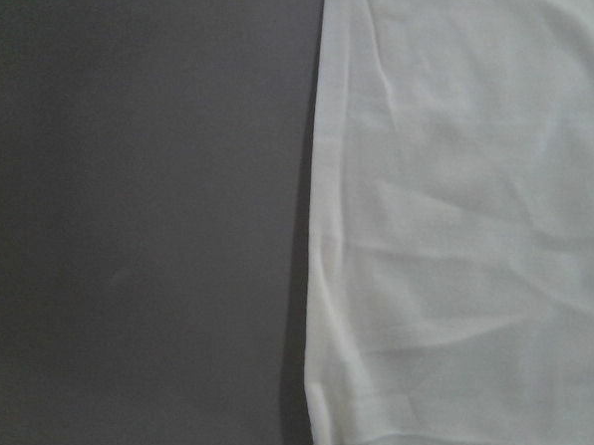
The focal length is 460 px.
Q: Let me know the depth of the spot at x=327, y=316. Measure in centimeters.
A: 16.0 cm
Q: Check whether the distance from the camera to the spot at x=458, y=36 exceeds 26 cm. (yes/no)
A: no
Q: Checking: how far is the spot at x=476, y=221 from the spot at x=579, y=128 (centimeters)?
A: 5.0 cm
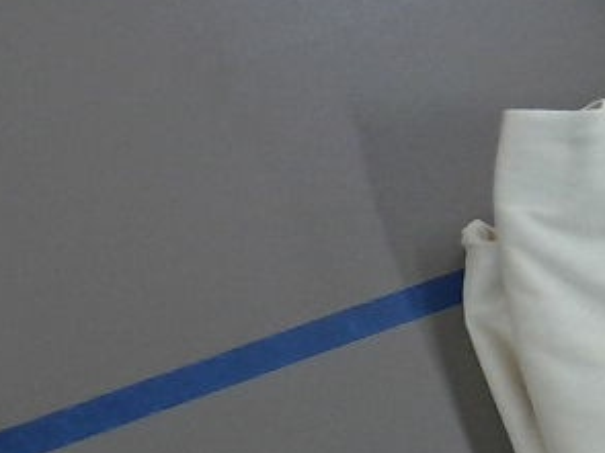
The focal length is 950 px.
Q: Let me know the depth of the spot at x=105, y=124. Measure in centimeters.
A: 28.9 cm
Q: Check whether the distance from the camera to the spot at x=253, y=298 exceeds 60 cm. (yes/no)
A: no
Q: Checking: how far is the spot at x=253, y=298 from the spot at x=105, y=124 (centimeters)?
A: 7.0 cm
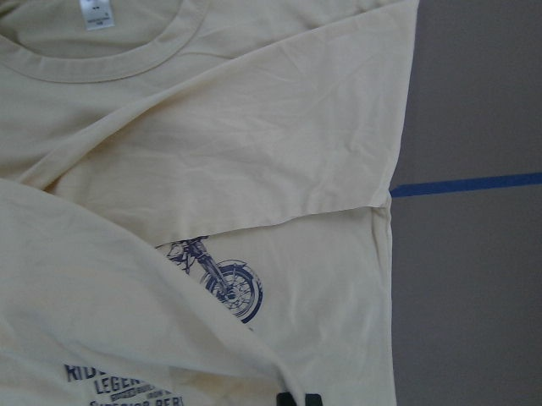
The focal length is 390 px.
Q: Let me know the depth of the spot at x=71, y=298. Measure in centimeters.
A: 21.8 cm
Q: Check whether the distance from the camera to the spot at x=424, y=237 exceeds 16 cm. (yes/no)
A: yes
Q: Checking: how far is the spot at x=71, y=298 from the spot at x=236, y=258 (centimeters)?
A: 13.5 cm
